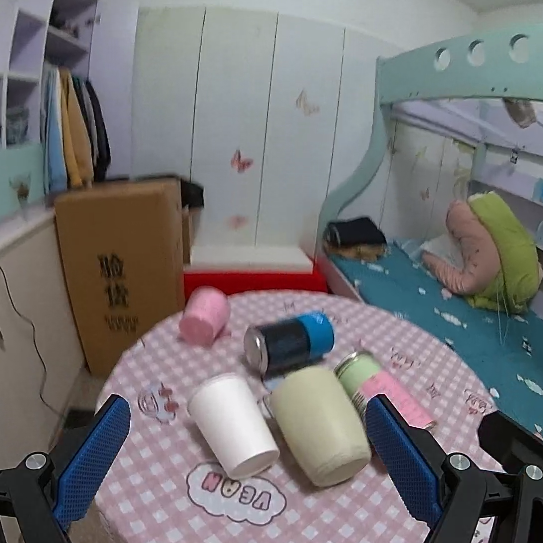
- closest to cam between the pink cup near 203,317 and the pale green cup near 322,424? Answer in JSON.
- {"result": "pale green cup"}
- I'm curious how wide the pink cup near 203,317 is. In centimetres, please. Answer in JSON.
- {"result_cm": 7.2}
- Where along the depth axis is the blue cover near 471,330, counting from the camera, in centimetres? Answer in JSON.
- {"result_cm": 105.2}
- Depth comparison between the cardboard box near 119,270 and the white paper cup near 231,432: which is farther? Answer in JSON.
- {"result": "cardboard box"}
